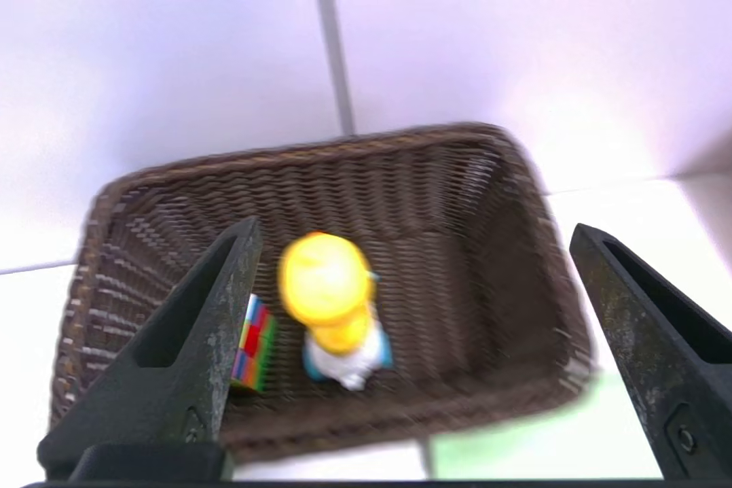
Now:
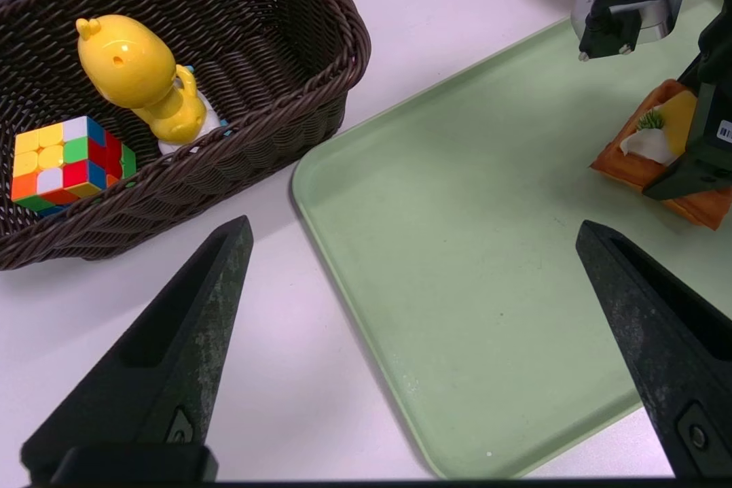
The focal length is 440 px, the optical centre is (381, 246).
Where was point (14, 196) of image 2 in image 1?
hidden
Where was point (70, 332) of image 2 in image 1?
out of view
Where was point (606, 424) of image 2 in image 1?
out of view
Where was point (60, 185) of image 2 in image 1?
hidden
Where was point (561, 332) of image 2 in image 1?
out of view
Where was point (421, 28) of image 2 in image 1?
hidden
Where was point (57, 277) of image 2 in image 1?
hidden
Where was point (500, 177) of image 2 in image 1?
out of view
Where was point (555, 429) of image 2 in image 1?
out of view
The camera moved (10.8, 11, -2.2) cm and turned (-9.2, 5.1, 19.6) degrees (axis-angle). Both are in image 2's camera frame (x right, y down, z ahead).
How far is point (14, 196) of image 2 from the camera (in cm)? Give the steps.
Same point in image 1: hidden, so can't triangulate
Estimated depth: about 29.4 cm
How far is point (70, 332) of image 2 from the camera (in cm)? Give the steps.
Same point in image 1: out of view, so can't triangulate
Estimated depth: about 34.0 cm
